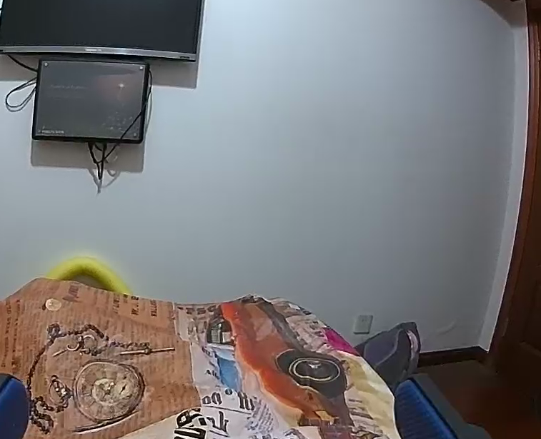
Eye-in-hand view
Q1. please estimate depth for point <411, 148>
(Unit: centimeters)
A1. Roughly 187.6 centimeters.

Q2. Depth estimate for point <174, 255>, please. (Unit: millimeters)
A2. Looks like 1617 millimeters.

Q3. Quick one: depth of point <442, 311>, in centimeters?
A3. It's about 210.7 centimeters away.

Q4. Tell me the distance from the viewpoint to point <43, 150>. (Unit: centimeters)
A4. Depth: 139.6 centimeters.

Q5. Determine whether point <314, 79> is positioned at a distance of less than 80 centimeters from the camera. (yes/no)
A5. no

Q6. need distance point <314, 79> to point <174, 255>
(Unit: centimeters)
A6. The distance is about 87.8 centimeters.

